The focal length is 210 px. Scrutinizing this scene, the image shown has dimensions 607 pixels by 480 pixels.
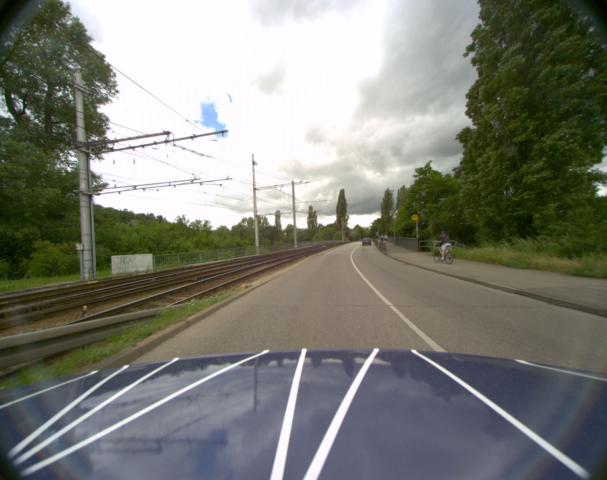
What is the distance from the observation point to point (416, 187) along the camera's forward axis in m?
26.1

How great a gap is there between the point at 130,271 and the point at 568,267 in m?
22.2

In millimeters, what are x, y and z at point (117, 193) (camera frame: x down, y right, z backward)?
(-2650, -10139, -11548)

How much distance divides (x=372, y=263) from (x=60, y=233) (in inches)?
998

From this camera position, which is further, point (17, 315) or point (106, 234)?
point (106, 234)

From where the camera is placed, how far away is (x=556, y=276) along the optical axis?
24.3ft

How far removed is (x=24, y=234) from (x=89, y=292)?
14.0 metres

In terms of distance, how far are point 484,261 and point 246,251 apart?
22.3 meters

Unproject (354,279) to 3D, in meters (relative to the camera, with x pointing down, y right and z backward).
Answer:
(1.54, 2.11, -8.97)

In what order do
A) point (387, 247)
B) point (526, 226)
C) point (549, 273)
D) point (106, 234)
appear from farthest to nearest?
point (387, 247)
point (106, 234)
point (526, 226)
point (549, 273)

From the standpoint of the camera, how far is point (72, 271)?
555 inches

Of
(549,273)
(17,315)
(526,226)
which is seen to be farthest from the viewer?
(526,226)

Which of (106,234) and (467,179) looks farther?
(106,234)

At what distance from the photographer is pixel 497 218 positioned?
42.1 feet

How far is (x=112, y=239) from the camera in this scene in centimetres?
1852

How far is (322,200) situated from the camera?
36.3 m

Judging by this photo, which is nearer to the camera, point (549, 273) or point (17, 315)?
point (17, 315)

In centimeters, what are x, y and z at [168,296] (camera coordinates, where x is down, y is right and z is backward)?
(197, -499, -784)

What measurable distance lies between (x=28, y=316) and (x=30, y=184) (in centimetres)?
1877

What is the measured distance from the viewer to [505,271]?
29.8ft

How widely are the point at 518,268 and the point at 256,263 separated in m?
15.3

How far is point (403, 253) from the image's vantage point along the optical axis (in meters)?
18.2

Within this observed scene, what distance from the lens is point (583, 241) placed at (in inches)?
331
